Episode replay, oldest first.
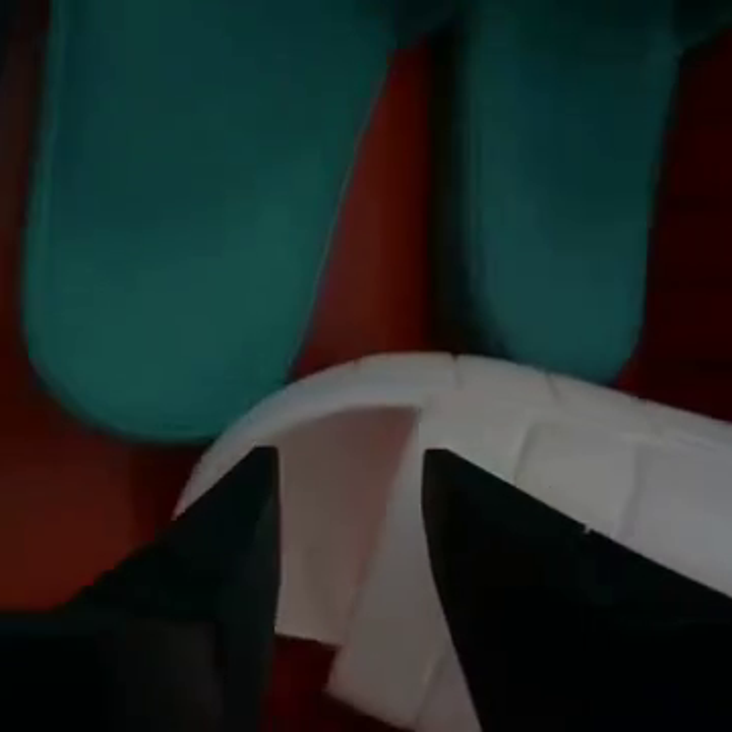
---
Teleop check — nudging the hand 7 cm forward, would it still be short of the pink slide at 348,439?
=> no
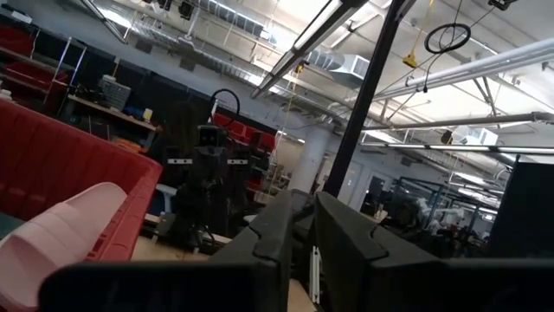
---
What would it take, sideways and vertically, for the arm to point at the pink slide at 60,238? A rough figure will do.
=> Jog 31 cm left and 18 cm down.
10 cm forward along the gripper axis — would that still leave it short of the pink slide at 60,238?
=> yes
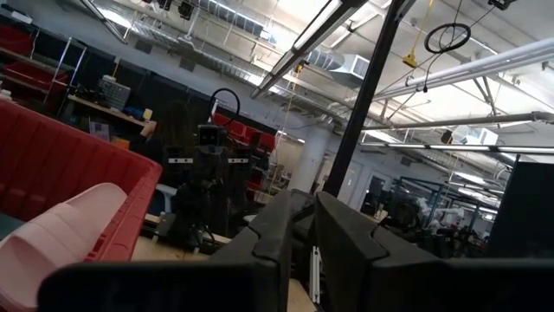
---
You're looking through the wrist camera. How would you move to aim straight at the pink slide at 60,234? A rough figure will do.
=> 31 cm left and 17 cm down, then it's aligned.
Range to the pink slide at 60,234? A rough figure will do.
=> It's roughly 38 cm from the lens.
